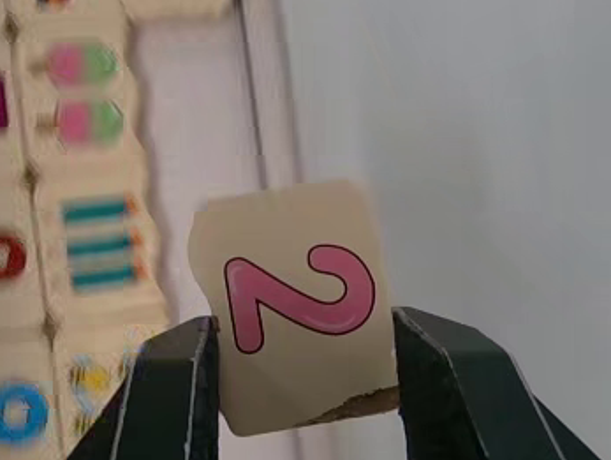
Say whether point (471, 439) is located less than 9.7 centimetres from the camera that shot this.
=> yep
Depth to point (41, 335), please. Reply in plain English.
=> 15.2 centimetres or so.
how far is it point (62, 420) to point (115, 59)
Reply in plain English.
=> It's about 8.6 centimetres.
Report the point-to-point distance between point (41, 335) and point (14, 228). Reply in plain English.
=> approx 2.6 centimetres
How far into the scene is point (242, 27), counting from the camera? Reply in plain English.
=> It's roughly 17.2 centimetres from the lens.
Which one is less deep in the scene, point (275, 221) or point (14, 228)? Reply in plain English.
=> The closer one is point (275, 221).
